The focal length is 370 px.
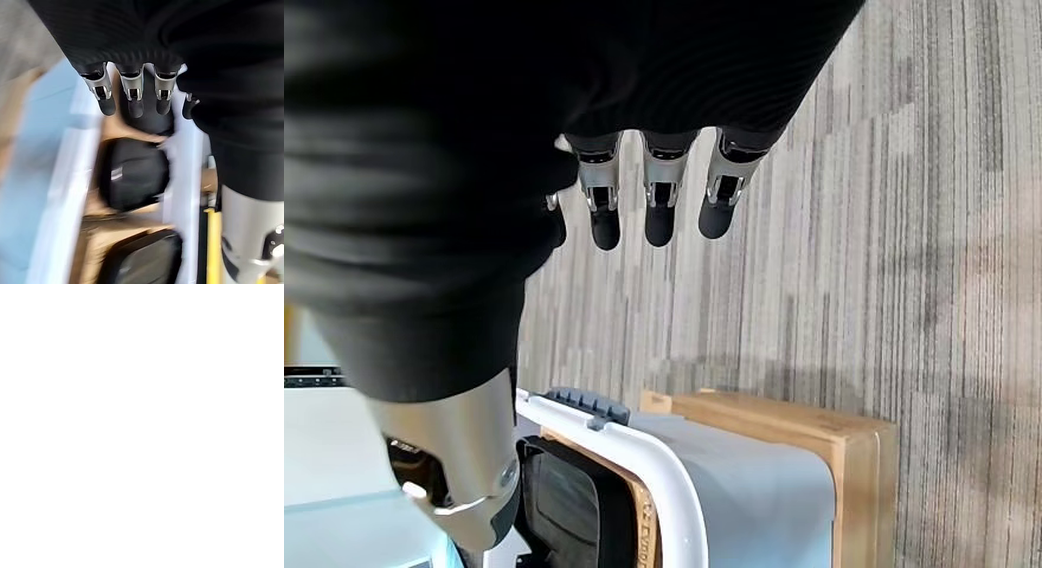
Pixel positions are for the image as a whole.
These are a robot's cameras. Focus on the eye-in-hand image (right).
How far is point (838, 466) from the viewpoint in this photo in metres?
0.38

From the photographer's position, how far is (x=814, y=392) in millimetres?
537

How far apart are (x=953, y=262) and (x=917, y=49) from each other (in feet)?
0.92

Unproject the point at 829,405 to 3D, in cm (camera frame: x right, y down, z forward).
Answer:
(25.4, 14.3, 51.7)

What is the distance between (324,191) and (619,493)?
0.30 m

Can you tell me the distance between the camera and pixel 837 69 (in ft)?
1.81

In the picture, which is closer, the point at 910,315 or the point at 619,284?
the point at 910,315

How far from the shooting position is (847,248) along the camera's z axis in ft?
1.71

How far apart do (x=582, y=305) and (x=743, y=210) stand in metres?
0.59

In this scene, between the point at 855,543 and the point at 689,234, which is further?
the point at 689,234

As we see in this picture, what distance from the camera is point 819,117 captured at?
1.865 feet

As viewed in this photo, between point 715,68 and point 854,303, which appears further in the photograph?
point 854,303

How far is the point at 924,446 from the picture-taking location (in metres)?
0.43

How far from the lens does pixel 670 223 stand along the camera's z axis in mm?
188

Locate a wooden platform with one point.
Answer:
[787, 415]

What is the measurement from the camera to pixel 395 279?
5.4 centimetres

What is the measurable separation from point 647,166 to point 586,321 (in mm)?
944

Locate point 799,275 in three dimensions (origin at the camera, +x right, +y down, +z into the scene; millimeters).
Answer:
(236, -41, 571)
